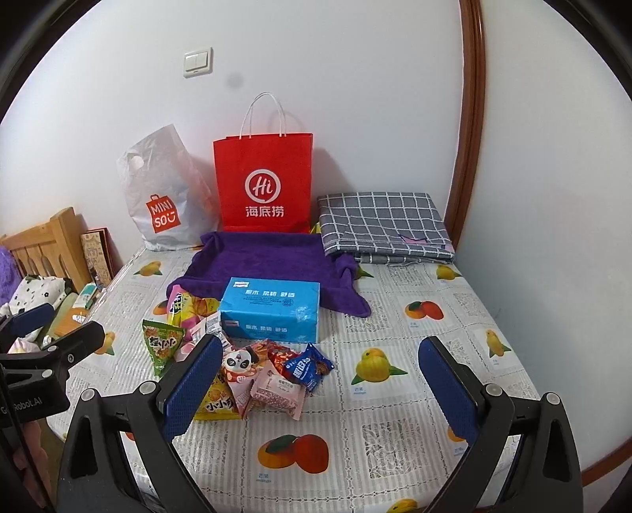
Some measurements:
Which has the larger distance to the camera, the blue tissue pack at x=273, y=310 or the purple cloth tray at x=268, y=260?
a) the purple cloth tray b) the blue tissue pack
Answer:
a)
Which has the larger distance to the camera, the white plastic bag at x=162, y=197 or the folded grey checked cloth at x=383, y=225?
a) the white plastic bag b) the folded grey checked cloth
Answer:
b)
Which has the larger distance to the camera, the green packet at x=162, y=347 or the red paper bag at x=262, y=182?
a) the green packet b) the red paper bag
Answer:
b)
Which has the larger distance to the camera, point x=454, y=341 or point x=368, y=283?
a) point x=454, y=341 b) point x=368, y=283
Answer:
b)
